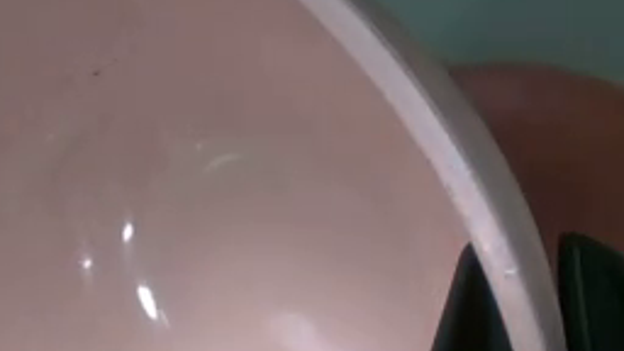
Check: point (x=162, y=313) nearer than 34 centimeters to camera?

Yes.

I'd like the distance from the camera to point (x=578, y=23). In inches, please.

About 12.3 inches.

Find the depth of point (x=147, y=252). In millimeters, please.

About 178 millimeters.

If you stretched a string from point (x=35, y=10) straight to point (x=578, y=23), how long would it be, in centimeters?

About 22.2 centimeters.

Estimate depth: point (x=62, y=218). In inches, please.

About 7.1 inches.

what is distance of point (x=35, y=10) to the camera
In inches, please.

About 6.1 inches.

